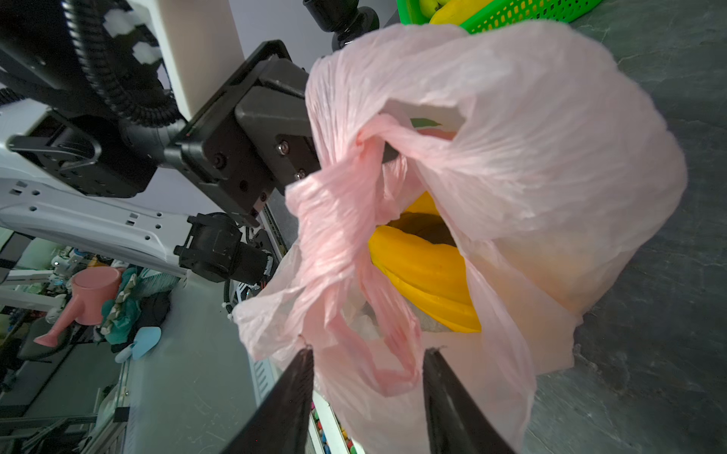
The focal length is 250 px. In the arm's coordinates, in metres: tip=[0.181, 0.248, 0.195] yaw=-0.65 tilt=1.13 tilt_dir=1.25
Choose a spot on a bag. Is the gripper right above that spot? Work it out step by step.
Bag: pixel (498, 169)
Spot straight below the gripper: (367, 366)
Offset right in the image ≈ 0.061 m
Offset up in the image ≈ 0.036 m
Image right, in the arm's axes = (cos(yaw), sin(yaw)) = (cos(-0.65), sin(-0.65)) = (0.796, -0.605)
Image up, in the arm's axes = (-sin(yaw), cos(yaw)) = (0.605, 0.796)
Move = offset right × image right + offset up × image up = 0.061 × (0.796, -0.605) + 0.036 × (0.605, 0.796) = (0.070, -0.008) m
New position = tip + move = (0.181, 0.248) + (0.070, -0.008) = (0.251, 0.240) m
Length of the move = √(0.070² + (-0.008)²) = 0.070 m
Lined up (within 0.02 m)? 0.070 ≥ 0.02, so no
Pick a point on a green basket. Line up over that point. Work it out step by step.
Green basket: pixel (501, 16)
Spot straight below the gripper: (367, 366)
Offset right in the image ≈ 0.112 m
Offset up in the image ≈ 0.337 m
Image right, in the arm's axes = (cos(yaw), sin(yaw)) = (cos(-0.65), sin(-0.65)) = (0.796, -0.605)
Image up, in the arm's axes = (-sin(yaw), cos(yaw)) = (0.605, 0.796)
Move = offset right × image right + offset up × image up = 0.112 × (0.796, -0.605) + 0.337 × (0.605, 0.796) = (0.293, 0.200) m
New position = tip + move = (0.181, 0.248) + (0.293, 0.200) = (0.474, 0.448) m
Length of the move = √(0.293² + 0.200²) = 0.355 m
Lined up before moving (within 0.02 m)? 0.355 ≥ 0.02, so no
